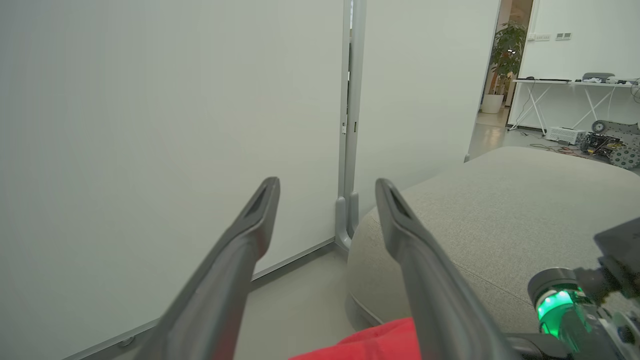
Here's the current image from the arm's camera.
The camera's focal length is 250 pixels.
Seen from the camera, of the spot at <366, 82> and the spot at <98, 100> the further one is the spot at <366, 82>.
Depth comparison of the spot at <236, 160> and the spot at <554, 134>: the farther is the spot at <554, 134>.
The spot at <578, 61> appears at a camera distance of two hundred seventy-six centimetres.
